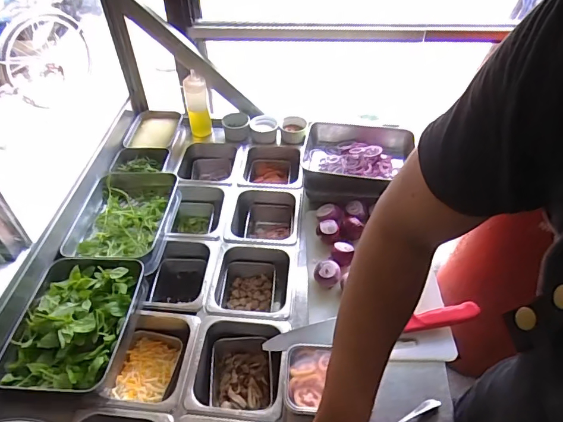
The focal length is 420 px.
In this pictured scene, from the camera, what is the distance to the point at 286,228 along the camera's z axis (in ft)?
3.430

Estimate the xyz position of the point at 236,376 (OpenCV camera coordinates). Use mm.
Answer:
(-83, 301, 765)

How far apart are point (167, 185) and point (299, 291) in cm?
40.1

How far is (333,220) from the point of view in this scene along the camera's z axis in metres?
0.872

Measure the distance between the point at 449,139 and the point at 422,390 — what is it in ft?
1.600

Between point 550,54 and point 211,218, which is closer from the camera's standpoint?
point 550,54

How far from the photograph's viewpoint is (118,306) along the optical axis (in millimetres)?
724

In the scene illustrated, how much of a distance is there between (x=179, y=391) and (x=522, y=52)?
65.1 cm

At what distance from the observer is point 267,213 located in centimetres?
105.3

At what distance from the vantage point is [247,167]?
111.9cm

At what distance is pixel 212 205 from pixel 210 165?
0.589 ft

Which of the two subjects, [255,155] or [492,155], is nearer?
[492,155]

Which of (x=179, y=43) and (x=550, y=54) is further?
(x=179, y=43)

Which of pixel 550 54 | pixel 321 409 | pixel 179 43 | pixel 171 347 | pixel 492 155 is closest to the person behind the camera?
pixel 550 54

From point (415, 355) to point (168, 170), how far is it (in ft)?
2.355

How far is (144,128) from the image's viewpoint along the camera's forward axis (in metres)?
1.152

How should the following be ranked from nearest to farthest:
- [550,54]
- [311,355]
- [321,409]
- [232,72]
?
1. [550,54]
2. [321,409]
3. [311,355]
4. [232,72]

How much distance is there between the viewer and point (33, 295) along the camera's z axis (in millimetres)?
778

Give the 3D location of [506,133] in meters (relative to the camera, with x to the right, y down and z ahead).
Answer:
(0.151, -0.052, 0.293)

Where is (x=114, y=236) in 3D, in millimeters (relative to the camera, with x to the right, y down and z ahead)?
(-360, 55, 899)

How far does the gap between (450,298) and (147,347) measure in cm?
65.9

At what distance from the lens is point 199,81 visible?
42.36 inches

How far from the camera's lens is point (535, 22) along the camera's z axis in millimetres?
268
